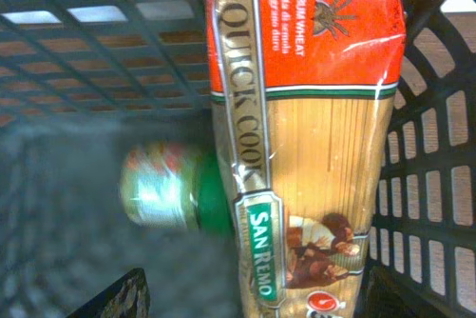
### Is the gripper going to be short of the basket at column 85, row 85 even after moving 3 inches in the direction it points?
yes

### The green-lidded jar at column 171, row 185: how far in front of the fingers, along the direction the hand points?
That'd be 13.2 centimetres.

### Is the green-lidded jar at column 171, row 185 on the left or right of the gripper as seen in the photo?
The green-lidded jar at column 171, row 185? left.

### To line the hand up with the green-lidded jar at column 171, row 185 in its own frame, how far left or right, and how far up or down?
The gripper should go 6.7 centimetres to the left and 3.4 centimetres down.

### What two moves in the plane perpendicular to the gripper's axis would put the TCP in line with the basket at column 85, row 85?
The alignment correction needed for the basket at column 85, row 85 in gripper coordinates is 13.0 centimetres to the left and 3.5 centimetres up.

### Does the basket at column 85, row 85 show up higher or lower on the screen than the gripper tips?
The basket at column 85, row 85 is higher in the picture.

